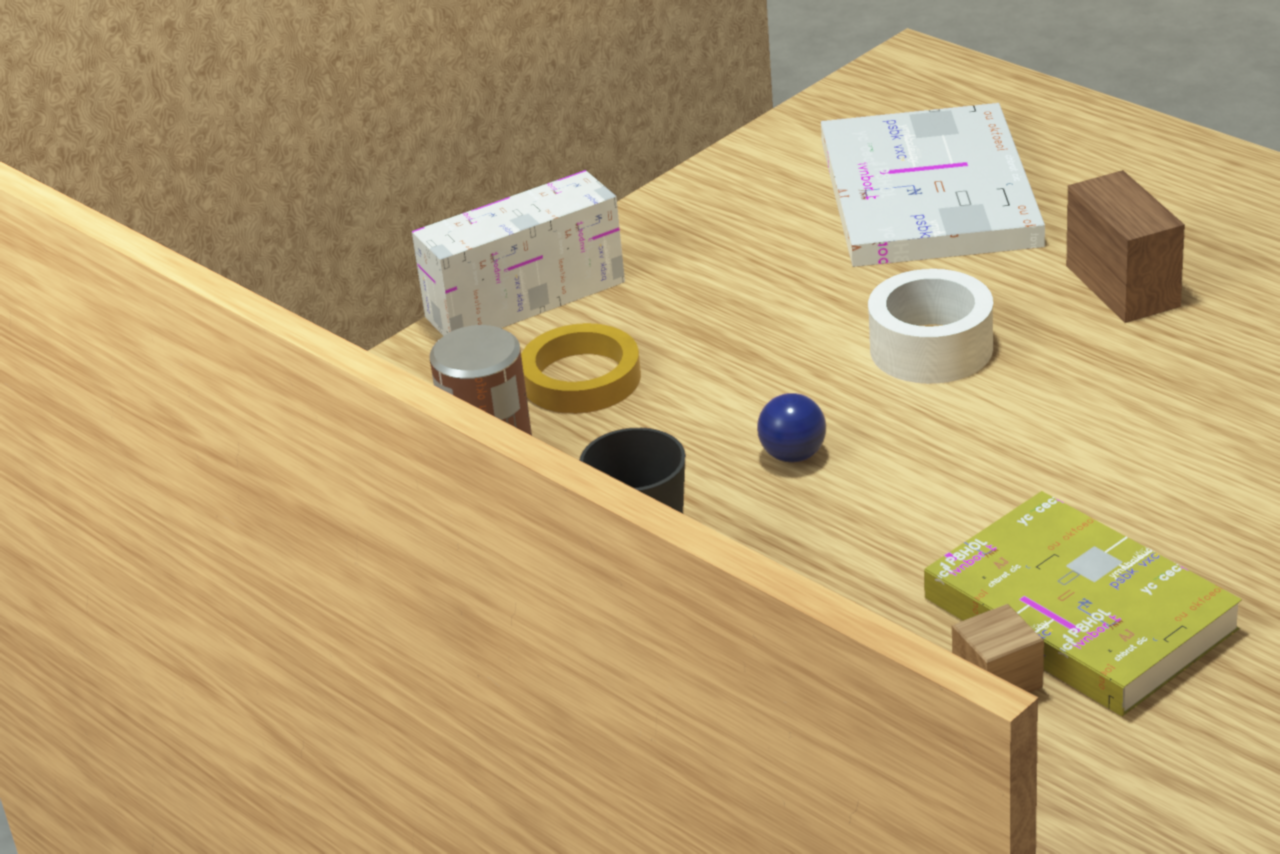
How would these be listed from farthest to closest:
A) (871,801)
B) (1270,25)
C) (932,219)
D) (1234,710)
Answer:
(1270,25), (932,219), (1234,710), (871,801)

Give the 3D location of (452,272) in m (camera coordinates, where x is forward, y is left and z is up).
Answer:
(2.201, 0.164, 0.135)

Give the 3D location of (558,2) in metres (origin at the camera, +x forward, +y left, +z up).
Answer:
(2.575, 0.083, 0.434)

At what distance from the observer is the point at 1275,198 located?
7.641 ft

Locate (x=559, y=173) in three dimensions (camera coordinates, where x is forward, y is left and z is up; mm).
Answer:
(2671, 85, 269)

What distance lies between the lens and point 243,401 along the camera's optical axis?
57.77 inches

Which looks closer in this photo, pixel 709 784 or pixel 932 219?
pixel 709 784

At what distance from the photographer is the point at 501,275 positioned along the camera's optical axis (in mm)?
2230

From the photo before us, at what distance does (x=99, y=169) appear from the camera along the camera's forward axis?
2.225 m

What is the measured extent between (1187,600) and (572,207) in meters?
0.691

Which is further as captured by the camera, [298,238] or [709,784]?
[298,238]

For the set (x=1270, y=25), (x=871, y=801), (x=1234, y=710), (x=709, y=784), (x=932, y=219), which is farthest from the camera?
(x=1270, y=25)

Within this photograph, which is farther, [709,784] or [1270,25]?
[1270,25]

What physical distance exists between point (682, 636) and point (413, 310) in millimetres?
1373

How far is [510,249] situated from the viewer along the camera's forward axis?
2.221 m

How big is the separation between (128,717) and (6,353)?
1.014ft

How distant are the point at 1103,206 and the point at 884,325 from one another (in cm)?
22.9

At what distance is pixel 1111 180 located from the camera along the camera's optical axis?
221.6 centimetres

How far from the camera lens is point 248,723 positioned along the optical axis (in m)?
1.686

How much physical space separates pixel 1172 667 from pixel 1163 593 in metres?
0.063

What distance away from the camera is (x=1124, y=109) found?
2487 millimetres

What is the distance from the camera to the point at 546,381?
2.142m

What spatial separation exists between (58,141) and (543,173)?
24.38 inches
